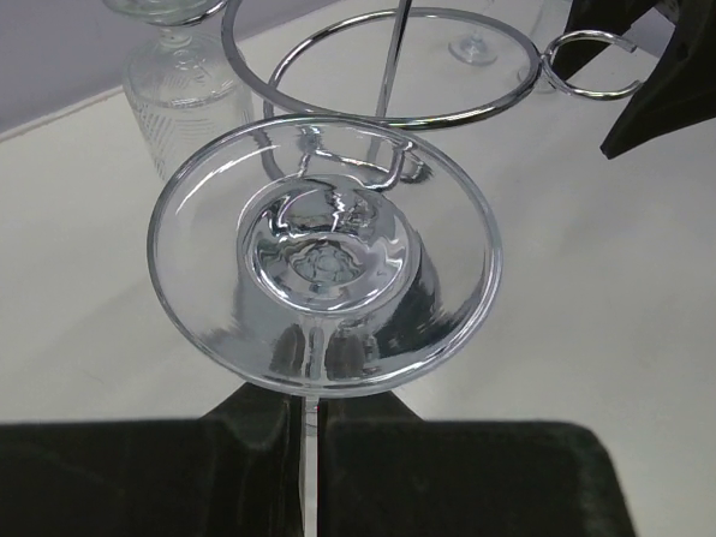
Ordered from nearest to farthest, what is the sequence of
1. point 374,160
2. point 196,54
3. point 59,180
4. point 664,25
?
point 374,160, point 196,54, point 59,180, point 664,25

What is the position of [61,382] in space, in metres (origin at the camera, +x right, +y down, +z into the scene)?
(-0.215, 0.083, 0.333)

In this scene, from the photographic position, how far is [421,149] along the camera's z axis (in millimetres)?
116

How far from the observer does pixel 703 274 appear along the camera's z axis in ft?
1.552

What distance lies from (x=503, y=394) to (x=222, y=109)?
0.290 metres

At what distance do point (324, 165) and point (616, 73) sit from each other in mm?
718

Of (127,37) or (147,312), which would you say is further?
(127,37)

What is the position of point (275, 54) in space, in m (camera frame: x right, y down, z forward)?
(-0.105, -0.271, 0.600)

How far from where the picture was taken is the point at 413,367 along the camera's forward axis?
0.095 m

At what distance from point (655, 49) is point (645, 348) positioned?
0.554 meters

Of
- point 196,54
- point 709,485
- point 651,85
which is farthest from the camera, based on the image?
point 709,485

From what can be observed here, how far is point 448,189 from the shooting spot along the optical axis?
11.4 cm

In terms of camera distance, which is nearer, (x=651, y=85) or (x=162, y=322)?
(x=651, y=85)

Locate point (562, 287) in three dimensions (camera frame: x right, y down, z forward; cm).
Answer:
(19.1, 1.8, 44.0)

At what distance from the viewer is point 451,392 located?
1.204ft

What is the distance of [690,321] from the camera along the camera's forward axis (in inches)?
17.19

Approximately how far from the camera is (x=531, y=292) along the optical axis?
0.433 meters

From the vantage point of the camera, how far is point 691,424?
376 millimetres

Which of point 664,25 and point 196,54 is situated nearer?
point 196,54

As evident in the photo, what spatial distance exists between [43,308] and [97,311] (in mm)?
42

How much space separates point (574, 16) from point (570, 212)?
21.6cm

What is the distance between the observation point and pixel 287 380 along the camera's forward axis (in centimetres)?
9.3

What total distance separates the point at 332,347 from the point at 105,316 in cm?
33.1
